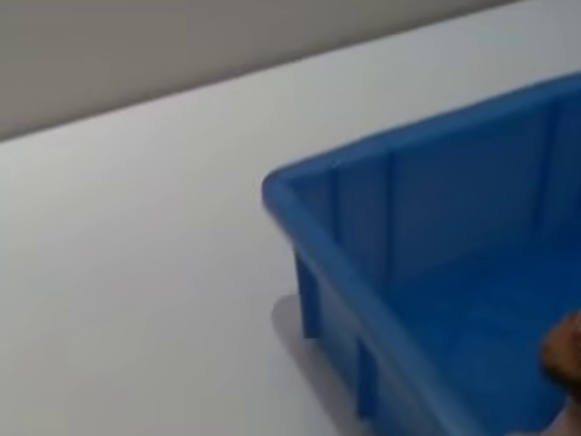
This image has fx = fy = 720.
1. I need the actual distance from the point at (169, 427) to the point at (104, 145), not the on-screen one. Report lengths in inches. Round it. Spell it out.
nine inches
2. What's the z-distance of the point at (113, 418) from the camera? Report lengths in inches. Round it. Spell it out.
ten inches
3. i need the depth for the point at (210, 350)
Report lengths in inches. Round it. Spell it out.
eleven inches
4. Relative to the camera, is the point at (104, 145) farther off than the point at (169, 427)? Return a boolean.
true
5. Depth of the point at (409, 53) from the viewer? Report lengths in inches. Round it. Spell it out.
nineteen inches
6. In this picture, how far from the camera is the point at (181, 330)? Report lengths in inches. Round it. Spell it out.
twelve inches
7. what's the real distance the point at (409, 53) to the point at (210, 350)
Report lengths in inches. Round it. Spell it out.
eleven inches
8. What's the 3D distance the point at (113, 418) to the point at (181, 330)? Report lengths in inches. Round it. Spell it out.
two inches
